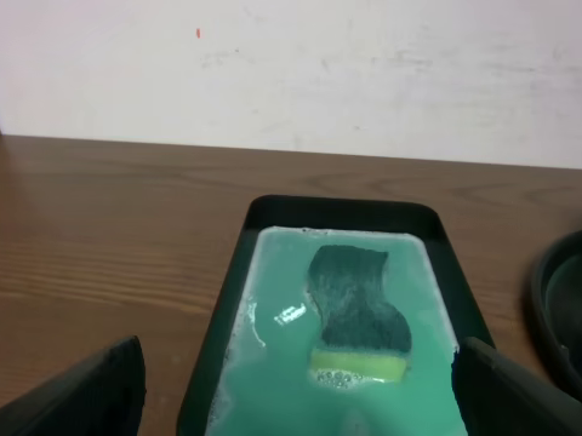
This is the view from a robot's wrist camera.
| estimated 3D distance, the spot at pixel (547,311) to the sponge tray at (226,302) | 26.6 centimeters |
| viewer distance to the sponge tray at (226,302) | 31.8 centimeters |
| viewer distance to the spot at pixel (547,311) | 32.0 centimeters |
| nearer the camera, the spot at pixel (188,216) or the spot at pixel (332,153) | the spot at pixel (188,216) |
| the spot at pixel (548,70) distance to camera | 51.6 centimeters |
